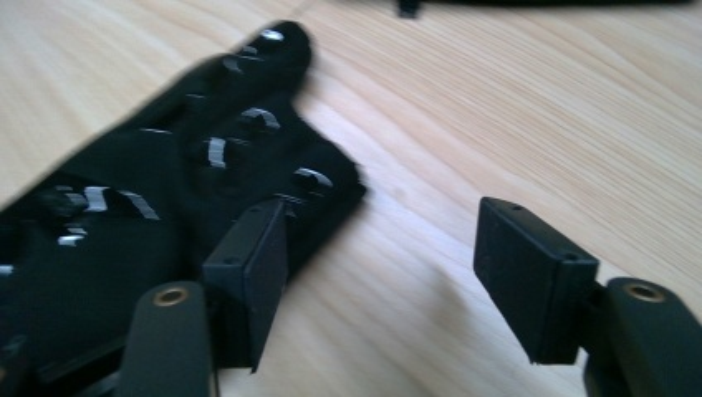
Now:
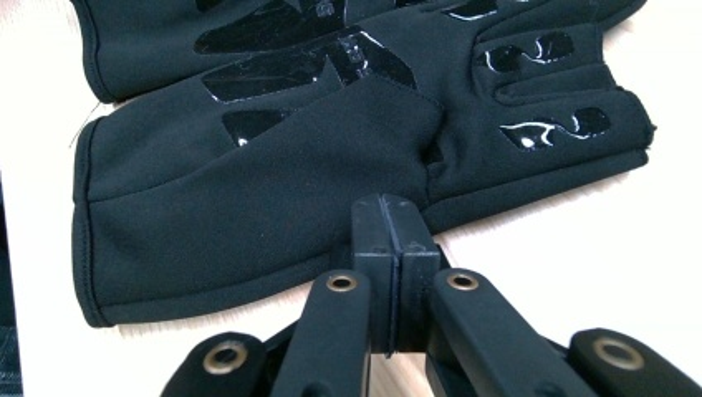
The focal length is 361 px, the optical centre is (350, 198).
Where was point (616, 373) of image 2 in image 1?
on the gripper
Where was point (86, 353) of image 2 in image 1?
out of view
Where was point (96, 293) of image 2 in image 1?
out of view
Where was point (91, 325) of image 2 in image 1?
out of view
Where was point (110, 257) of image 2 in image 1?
out of view
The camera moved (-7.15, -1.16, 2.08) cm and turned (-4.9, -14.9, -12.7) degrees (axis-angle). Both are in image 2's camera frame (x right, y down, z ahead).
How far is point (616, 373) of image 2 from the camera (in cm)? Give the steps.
Match in image 1: it moves with the camera, so can't triangulate
Depth ≈ 5.0 cm
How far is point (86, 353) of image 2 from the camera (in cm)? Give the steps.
Match in image 1: out of view, so can't triangulate
Depth ≈ 12.4 cm
